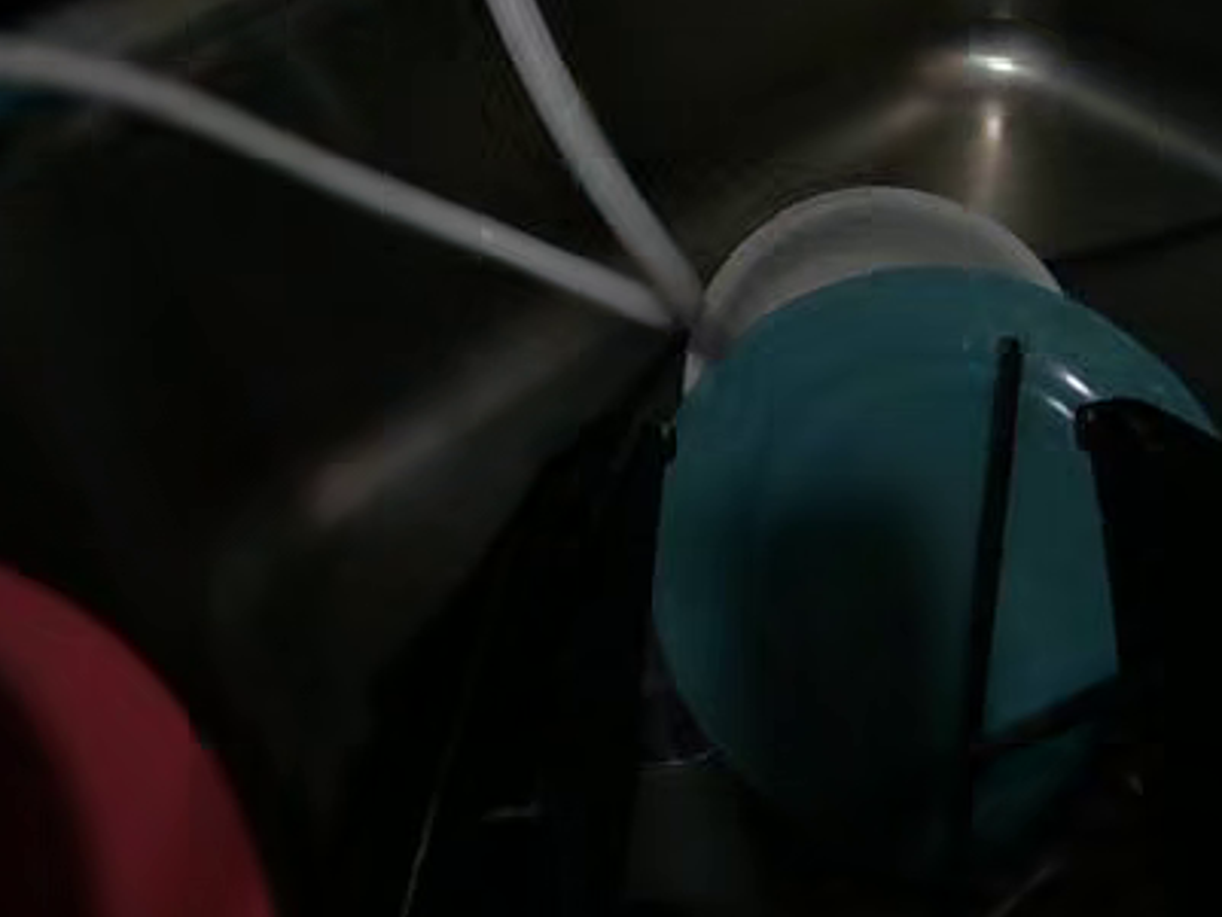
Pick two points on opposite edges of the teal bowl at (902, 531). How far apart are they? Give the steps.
Actual span ≈ 19.2 cm
Opposite edges: (710, 738), (1101, 320)
Span in pixels = √((1101 - 710)² + (738 - 320)²) = 572 px
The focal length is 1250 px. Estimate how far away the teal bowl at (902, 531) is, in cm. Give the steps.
Depth = focal length · actual span / span in pixels = 1250 · 19.2 / 572 = 42.0 cm
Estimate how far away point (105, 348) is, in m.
0.360
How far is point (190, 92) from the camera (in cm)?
35.8
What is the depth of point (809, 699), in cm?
37.8
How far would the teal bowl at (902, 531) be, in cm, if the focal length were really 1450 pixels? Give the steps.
Depth = focal length · actual span / span in pixels = 1450 · 19.2 / 572 = 48.7 cm
